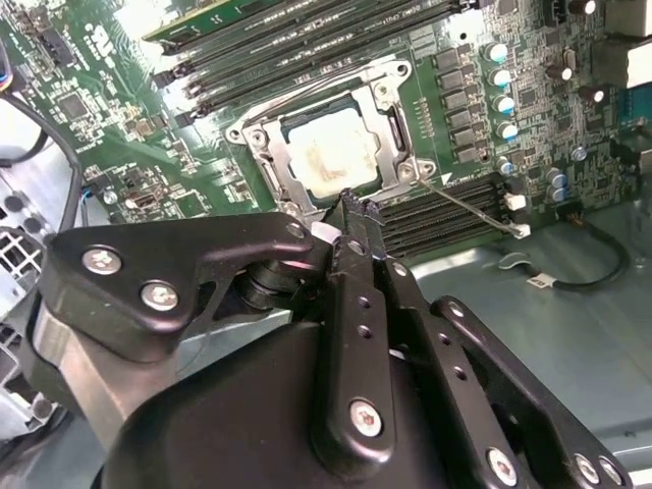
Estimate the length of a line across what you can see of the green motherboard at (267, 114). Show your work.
Actual span ≈ 31.1 cm
Endpoints: (45, 114), (632, 114)
Span in pixels = 632 − 45 = 587 px
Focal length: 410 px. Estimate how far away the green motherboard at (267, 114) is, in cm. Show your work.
Depth = focal length × actual span ÷ span in pixels = 410 × 31.1 ÷ 587 = 21.7 cm
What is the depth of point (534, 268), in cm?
22.9
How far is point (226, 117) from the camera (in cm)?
21.6
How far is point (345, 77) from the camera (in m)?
0.203
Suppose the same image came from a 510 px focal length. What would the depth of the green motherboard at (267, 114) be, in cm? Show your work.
Depth = focal length × actual span ÷ span in pixels = 510 × 31.1 ÷ 587 = 27.0 cm
